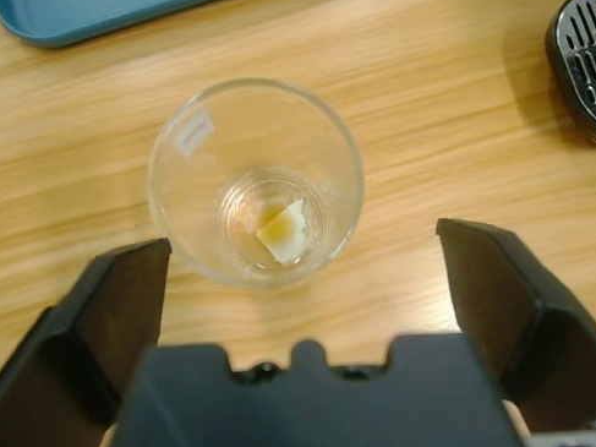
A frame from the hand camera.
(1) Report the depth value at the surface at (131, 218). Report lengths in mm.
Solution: The surface at (131, 218) sits about 206 millimetres away.
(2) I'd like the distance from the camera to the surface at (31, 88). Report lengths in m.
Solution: Close to 0.222 metres.
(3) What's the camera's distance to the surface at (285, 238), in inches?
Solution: Looks like 8.0 inches.
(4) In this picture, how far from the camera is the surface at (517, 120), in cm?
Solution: Somewhere near 21.6 centimetres.
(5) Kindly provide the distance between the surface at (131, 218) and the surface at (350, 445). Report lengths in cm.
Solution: That's roughly 19.5 centimetres.
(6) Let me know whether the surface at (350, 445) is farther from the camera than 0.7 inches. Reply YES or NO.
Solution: YES
